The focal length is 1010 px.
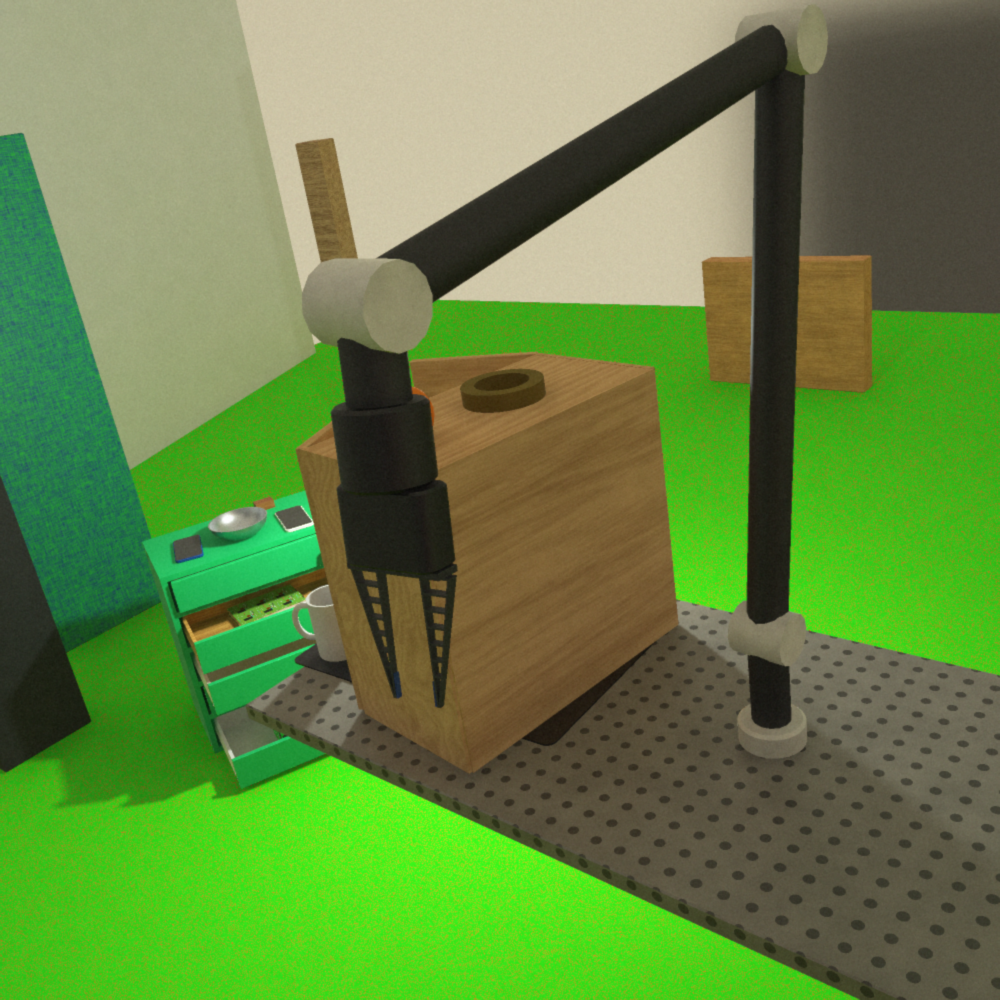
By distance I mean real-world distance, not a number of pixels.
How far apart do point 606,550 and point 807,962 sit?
587 millimetres

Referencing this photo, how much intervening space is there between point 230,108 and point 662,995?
17.913 feet

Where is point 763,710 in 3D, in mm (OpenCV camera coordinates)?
(322, 257, 1232)

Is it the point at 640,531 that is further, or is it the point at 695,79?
the point at 640,531

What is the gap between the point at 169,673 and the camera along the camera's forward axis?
3.091 metres

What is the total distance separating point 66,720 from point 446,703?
1.978 meters

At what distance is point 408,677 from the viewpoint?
1320 mm

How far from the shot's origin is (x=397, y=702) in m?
1.370

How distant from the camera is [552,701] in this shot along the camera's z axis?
1.380 metres

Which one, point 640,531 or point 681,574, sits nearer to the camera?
point 640,531

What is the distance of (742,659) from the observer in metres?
1.446

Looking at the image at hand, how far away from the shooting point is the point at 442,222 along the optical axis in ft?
2.454

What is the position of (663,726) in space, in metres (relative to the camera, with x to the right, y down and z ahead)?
(0.216, 0.299, 1.332)

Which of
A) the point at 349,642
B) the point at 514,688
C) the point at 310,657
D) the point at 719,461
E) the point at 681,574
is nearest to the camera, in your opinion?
the point at 514,688

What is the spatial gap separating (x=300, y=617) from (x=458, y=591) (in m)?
1.350

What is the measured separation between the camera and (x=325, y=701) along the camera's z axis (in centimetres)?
151.0

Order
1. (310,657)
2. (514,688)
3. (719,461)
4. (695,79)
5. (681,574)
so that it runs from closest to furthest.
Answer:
(695,79)
(514,688)
(310,657)
(681,574)
(719,461)

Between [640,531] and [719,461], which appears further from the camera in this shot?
[719,461]

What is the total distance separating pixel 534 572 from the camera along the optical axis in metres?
1.305

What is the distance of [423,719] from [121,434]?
407.0 centimetres

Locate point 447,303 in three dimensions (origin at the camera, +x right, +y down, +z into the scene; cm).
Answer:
(-39.3, -147.3, 756.3)

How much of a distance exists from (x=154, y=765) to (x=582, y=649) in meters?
1.692

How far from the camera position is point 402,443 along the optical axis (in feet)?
2.329
